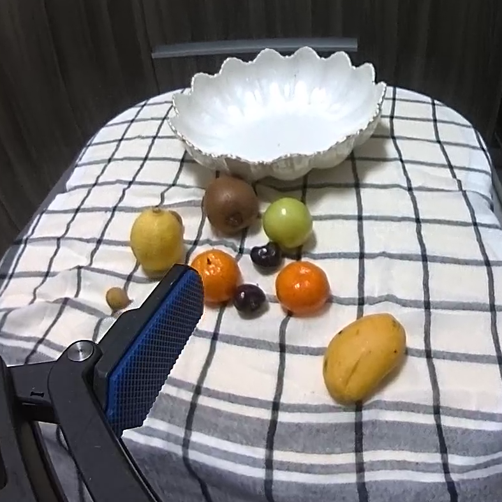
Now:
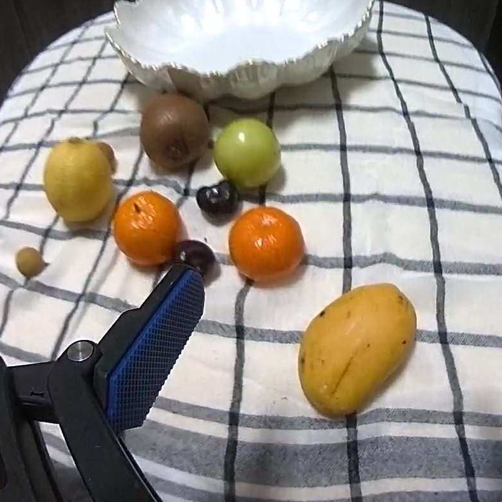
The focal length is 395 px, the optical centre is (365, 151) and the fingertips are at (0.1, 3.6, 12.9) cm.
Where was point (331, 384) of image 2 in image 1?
[344, 377]
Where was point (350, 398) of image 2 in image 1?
[357, 389]
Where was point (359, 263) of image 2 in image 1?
[369, 302]
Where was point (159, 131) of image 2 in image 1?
[220, 205]
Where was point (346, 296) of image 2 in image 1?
[357, 321]
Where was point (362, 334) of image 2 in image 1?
[366, 344]
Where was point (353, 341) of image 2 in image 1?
[360, 349]
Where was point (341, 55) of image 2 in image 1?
[359, 143]
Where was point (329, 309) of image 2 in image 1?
[344, 329]
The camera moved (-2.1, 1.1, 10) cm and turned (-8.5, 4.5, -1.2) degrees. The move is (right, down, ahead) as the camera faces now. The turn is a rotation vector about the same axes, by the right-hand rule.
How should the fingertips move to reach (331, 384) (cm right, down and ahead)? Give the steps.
Same point in image 1: (344, 377)
Lens distortion: too large to triangulate
Estimated depth ~ 16.4 cm
Right of the camera ~ -1.6 cm
Down from the camera ~ 11.1 cm
Offset = (right, down, depth) - fingertips = (-1.6, 11.1, 16.4) - (0.1, 3.6, 12.9) = (-1.7, 7.5, 3.5) cm
Would the fingertips close on that exact spot? no
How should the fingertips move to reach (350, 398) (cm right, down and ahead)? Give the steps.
Same point in image 1: (357, 389)
Lens distortion: too large to triangulate
Estimated depth ~ 16.4 cm
Right of the camera ~ -0.7 cm
Down from the camera ~ 12.0 cm
Offset = (right, down, depth) - fingertips = (-0.7, 12.0, 16.4) - (0.1, 3.6, 12.9) = (-0.8, 8.4, 3.5) cm
Would the fingertips close on that exact spot? no
